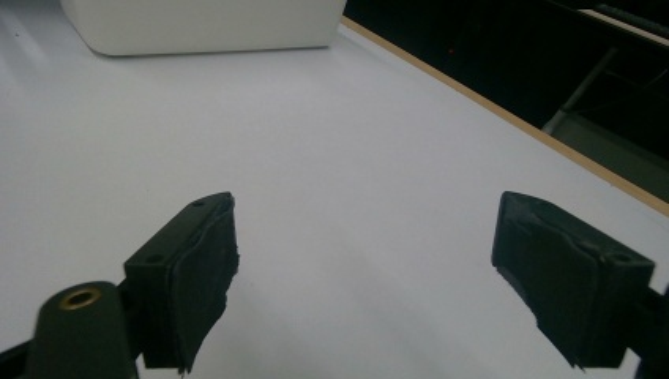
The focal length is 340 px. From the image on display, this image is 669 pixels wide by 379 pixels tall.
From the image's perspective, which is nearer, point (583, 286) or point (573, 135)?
point (583, 286)

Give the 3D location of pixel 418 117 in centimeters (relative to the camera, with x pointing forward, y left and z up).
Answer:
(35.2, -8.7, 7.3)

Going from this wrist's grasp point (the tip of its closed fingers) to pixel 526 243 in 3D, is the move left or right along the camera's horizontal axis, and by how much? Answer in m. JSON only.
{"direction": "right", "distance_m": 0.039}

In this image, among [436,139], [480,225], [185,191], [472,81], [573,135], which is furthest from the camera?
[472,81]

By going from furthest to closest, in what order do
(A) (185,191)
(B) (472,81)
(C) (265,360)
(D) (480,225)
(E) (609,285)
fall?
(B) (472,81), (D) (480,225), (A) (185,191), (C) (265,360), (E) (609,285)

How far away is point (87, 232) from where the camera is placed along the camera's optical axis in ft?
0.54

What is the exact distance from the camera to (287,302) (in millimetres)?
164

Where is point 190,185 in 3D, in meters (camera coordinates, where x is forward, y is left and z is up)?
(0.203, 0.085, 0.002)

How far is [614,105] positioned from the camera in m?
1.52

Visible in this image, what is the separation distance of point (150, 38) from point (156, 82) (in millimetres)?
44

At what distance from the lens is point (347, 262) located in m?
0.19

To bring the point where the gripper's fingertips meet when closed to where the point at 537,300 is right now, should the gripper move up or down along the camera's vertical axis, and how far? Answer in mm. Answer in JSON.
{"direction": "down", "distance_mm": 20}

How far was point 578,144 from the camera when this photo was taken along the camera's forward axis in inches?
59.86

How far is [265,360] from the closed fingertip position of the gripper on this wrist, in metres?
0.08

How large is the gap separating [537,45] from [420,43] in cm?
55.4

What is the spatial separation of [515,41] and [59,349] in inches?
76.22

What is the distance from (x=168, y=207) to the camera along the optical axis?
18.7 centimetres

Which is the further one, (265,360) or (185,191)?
(185,191)

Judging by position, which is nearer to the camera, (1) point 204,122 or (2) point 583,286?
(2) point 583,286

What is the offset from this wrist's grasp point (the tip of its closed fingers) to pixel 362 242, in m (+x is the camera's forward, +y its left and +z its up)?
(0.092, -0.008, -0.025)

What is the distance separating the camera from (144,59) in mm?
295

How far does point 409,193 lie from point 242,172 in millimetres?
119

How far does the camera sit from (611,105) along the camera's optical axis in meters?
1.51

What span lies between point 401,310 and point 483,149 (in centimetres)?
22.1

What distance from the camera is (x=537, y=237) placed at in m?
0.08

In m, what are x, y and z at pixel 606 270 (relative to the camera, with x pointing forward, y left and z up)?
(0.064, -0.051, -0.015)

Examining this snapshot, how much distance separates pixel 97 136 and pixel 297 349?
0.587 ft
